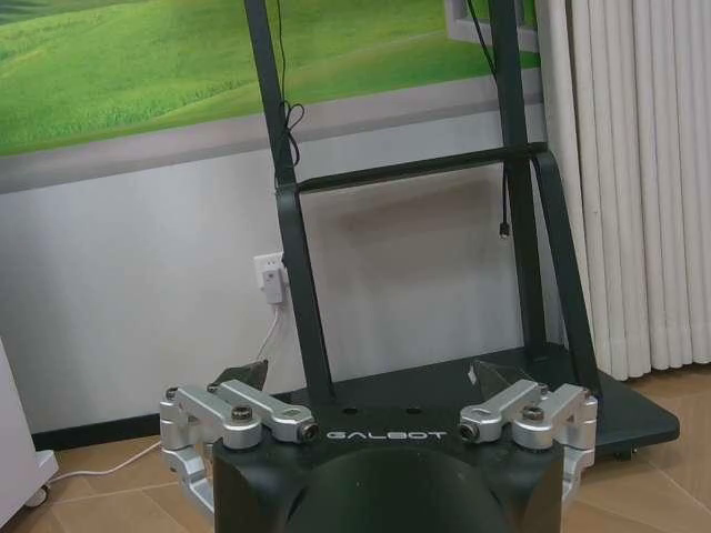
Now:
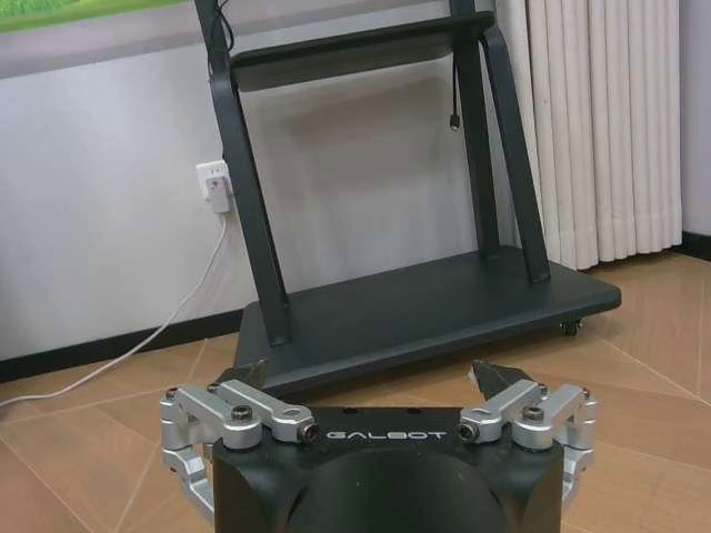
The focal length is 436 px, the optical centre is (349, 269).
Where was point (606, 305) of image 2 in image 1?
[663, 436]
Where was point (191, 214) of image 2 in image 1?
[246, 302]
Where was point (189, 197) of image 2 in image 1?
[246, 285]
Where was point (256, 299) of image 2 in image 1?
[304, 385]
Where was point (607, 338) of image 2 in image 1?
[664, 468]
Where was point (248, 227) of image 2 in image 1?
[304, 333]
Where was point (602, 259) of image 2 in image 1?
[655, 366]
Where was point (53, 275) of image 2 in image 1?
[116, 352]
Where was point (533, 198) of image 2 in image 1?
[584, 314]
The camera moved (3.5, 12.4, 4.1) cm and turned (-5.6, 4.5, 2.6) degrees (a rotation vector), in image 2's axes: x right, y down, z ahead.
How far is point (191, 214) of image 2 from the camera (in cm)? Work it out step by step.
Same point in image 1: (246, 302)
Lens distortion: small
With the camera's turn undone = (246, 302) rotated by (5.6, -4.5, -2.6) degrees = (210, 265)
Disparity in y = 265 − 214 = 51 px
Pixels from centre = 265 − 269 = -4 px
Depth = (focal length × move down − pixels from centre × move ahead) / disparity = (436 × 12.4 − (-4) × 4.1) / 51 = (5406.4 − (-16.4)) / 51 = 5422.8 / 51 = 106.3 cm
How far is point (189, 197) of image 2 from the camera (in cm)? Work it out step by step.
Same point in image 1: (246, 285)
Lens distortion: small
With the camera's turn undone = (246, 285) rotated by (5.6, -4.5, -2.6) degrees = (209, 248)
Disparity in y = 248 − 197 = 51 px
Pixels from centre = 248 − 269 = -21 px
Depth = (focal length × move down − pixels from centre × move ahead) / disparity = (436 × 12.4 − (-21) × 4.1) / 51 = (5406.4 − (-86.1)) / 51 = 5492.5 / 51 = 107.7 cm
